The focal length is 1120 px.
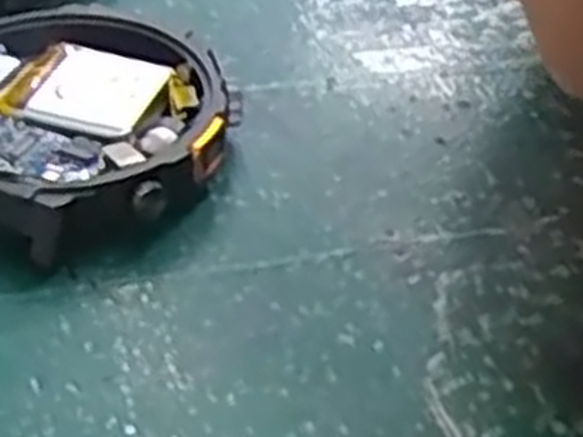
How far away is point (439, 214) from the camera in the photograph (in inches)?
6.64

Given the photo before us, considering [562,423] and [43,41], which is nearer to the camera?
[562,423]

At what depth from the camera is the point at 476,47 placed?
207 millimetres

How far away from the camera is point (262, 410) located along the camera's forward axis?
0.138 metres

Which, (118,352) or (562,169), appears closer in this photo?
(118,352)

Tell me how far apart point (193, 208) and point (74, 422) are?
1.66 inches

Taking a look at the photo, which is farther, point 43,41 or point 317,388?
point 43,41

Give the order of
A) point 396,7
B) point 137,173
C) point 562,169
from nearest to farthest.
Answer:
1. point 137,173
2. point 562,169
3. point 396,7

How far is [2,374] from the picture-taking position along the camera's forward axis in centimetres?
14.1

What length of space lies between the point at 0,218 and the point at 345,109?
2.54 inches

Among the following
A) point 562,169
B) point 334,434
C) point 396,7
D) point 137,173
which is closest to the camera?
point 334,434

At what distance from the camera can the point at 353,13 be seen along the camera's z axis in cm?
21.4

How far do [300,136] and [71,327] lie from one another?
5.6 centimetres

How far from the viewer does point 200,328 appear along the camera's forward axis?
0.149m

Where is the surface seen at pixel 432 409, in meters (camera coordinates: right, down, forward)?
(0.017, 0.023, 0.140)

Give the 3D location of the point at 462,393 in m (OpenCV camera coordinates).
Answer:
(0.021, 0.022, 0.142)

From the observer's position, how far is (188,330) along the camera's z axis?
14.8 cm

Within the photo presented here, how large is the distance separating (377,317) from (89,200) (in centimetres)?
4.2

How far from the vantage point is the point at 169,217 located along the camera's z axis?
0.541 feet

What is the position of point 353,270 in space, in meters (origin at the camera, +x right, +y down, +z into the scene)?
(0.009, 0.007, 0.159)

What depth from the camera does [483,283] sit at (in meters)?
0.158

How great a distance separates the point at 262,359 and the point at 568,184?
0.061 metres

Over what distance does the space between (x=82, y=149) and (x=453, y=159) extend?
0.059 metres
